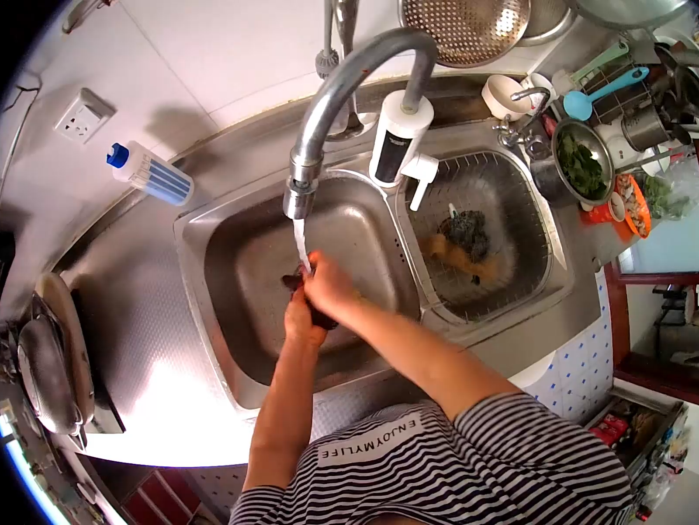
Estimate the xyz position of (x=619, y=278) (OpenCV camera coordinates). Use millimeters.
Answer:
(2048, 92, 1264)

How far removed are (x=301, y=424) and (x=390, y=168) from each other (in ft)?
1.288

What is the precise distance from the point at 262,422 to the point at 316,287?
0.745ft

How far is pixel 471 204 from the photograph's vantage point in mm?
575

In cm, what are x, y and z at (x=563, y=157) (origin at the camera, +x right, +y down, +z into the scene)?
(40.5, -21.2, 36.6)

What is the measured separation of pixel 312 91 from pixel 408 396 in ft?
1.881

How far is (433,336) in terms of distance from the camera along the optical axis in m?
0.331

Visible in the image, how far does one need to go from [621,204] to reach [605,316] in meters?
1.509

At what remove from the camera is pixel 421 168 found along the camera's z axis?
0.376m

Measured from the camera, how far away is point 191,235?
0.444 m

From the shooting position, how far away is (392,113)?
255mm

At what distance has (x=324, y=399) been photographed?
0.423 m

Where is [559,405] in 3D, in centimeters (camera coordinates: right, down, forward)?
(130.7, 90.9, 112.5)

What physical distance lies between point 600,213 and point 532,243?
0.221 m

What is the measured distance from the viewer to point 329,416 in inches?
16.50

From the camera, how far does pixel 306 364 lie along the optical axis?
1.238 ft

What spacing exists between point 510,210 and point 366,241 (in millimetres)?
353

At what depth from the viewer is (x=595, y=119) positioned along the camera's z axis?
31.9 cm
